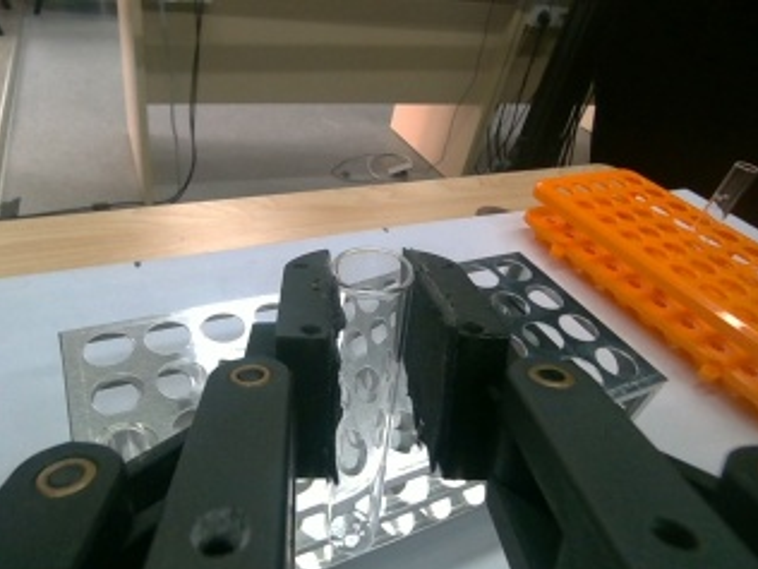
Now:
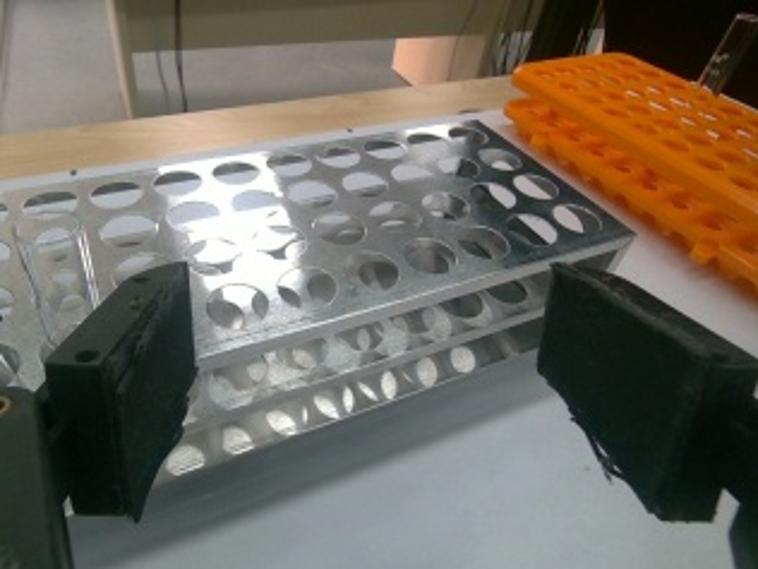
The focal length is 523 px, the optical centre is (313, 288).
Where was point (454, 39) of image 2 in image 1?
[453, 108]
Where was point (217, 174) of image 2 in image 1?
hidden
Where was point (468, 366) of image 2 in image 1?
hidden
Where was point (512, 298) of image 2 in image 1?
hidden
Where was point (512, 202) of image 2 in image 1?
[560, 345]
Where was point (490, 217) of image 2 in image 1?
[544, 359]
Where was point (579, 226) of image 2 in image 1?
[615, 367]
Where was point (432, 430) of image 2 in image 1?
[485, 543]
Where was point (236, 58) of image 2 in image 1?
[241, 109]
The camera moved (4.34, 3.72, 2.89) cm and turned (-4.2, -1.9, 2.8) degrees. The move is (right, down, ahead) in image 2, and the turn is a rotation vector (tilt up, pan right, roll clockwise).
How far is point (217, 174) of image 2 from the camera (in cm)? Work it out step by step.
In image 1: hidden, so can't triangulate
Depth by eye ≈ 21.0 cm
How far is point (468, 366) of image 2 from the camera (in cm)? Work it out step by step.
In image 1: hidden, so can't triangulate
Depth by eye ≈ 22.4 cm
